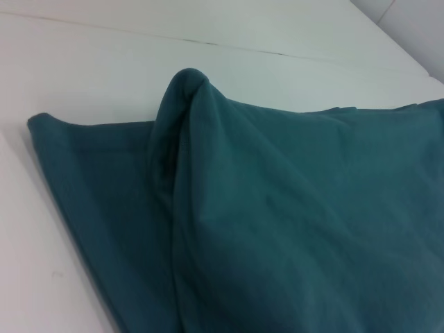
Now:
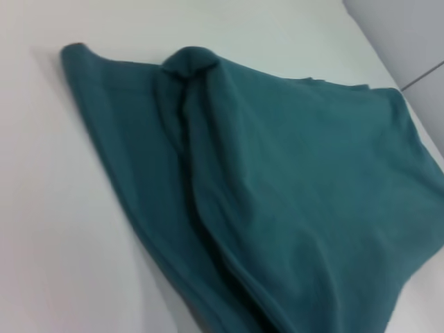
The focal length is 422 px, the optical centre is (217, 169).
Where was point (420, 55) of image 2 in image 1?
out of view
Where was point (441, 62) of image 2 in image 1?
out of view
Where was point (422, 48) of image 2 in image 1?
out of view
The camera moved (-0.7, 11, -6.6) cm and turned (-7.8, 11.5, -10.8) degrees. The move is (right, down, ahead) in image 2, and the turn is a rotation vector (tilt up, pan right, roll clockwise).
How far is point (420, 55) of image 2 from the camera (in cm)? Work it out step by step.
In image 1: out of view, so can't triangulate
Estimated depth ≈ 91.5 cm
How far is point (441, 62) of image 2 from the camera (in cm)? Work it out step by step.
In image 1: out of view, so can't triangulate
Estimated depth ≈ 89.0 cm
